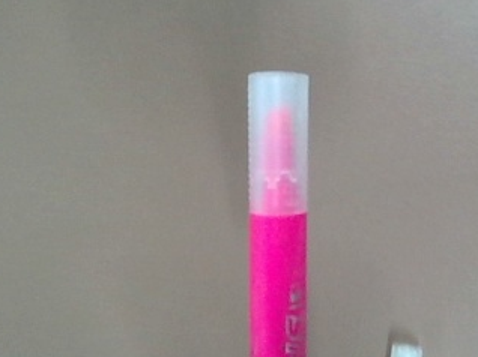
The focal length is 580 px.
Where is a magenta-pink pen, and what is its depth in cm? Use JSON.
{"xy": [277, 92], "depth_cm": 13.7}
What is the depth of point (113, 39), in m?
0.300
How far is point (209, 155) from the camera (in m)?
0.300
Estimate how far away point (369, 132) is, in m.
0.289
